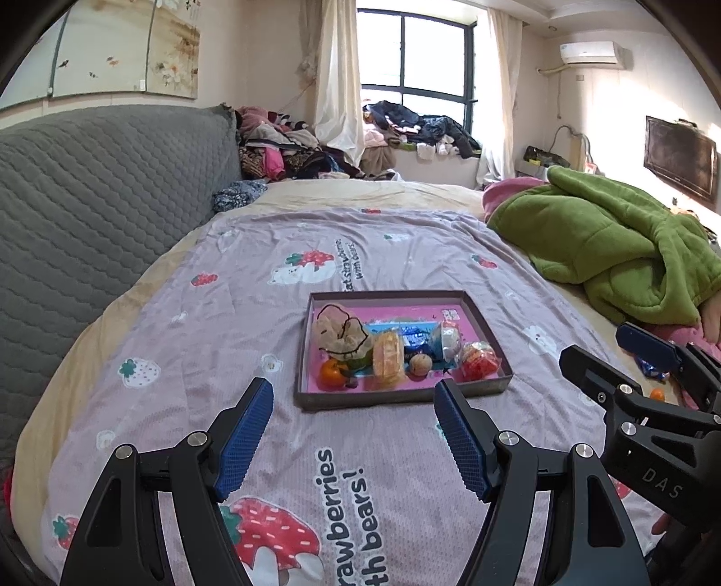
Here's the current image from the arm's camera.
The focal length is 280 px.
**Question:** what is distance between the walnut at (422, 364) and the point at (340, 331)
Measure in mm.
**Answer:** The distance is about 123 mm.

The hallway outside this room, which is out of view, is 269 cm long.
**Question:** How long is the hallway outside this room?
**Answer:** The hallway is 269 cm long.

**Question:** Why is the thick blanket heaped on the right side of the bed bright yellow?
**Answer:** It isn't yellow; it's green.

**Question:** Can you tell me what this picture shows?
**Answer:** A bedroom with a tray of wrapped snacks and other small items on a strawberry-patterned bed, with black gripper jaws in front and piles of clothes by the window.

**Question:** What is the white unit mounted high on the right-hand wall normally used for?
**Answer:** It is an air conditioner, used to cool or heat the room.

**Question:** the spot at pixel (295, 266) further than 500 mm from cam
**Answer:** yes

